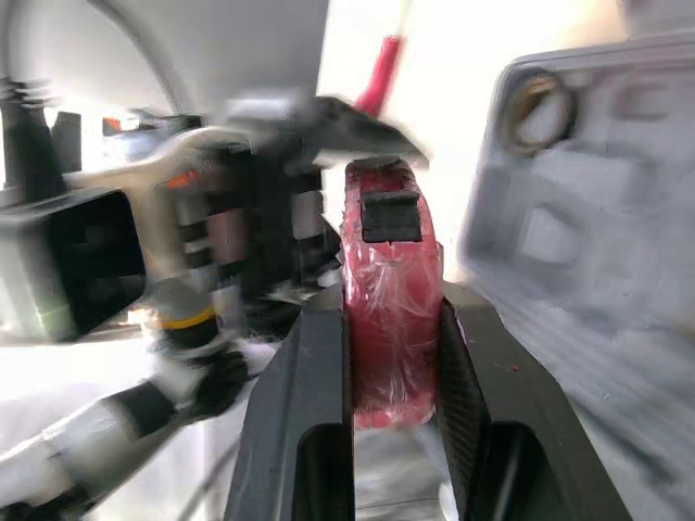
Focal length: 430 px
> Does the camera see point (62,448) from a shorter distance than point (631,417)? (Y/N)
N
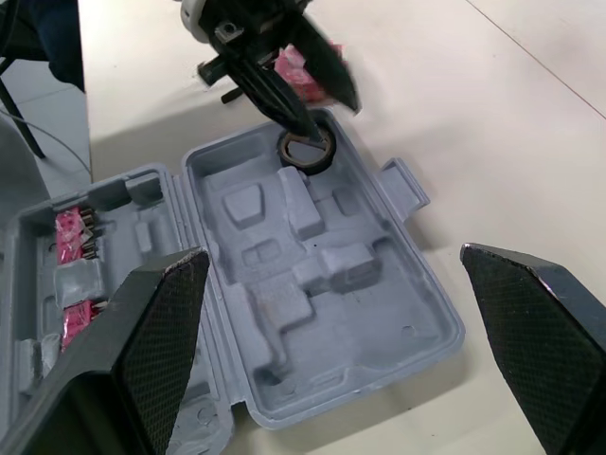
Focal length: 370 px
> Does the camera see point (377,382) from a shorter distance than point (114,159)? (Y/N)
Y
